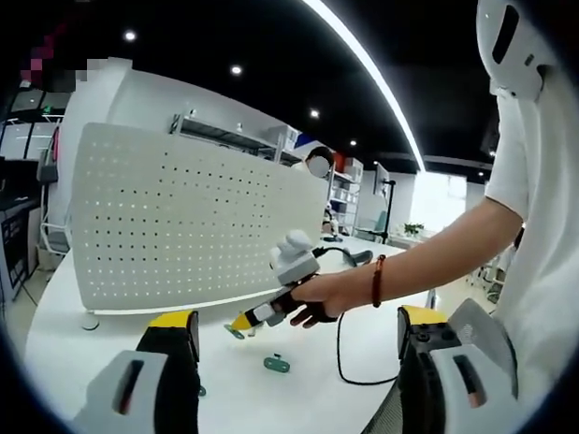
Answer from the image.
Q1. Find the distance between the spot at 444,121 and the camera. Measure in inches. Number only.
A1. 97.9

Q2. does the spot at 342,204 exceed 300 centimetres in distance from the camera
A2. Yes

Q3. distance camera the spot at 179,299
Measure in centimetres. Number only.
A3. 36.8

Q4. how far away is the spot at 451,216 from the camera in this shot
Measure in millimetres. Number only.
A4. 4098

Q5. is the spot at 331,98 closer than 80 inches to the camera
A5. No

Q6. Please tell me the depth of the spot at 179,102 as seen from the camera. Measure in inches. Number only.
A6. 84.7

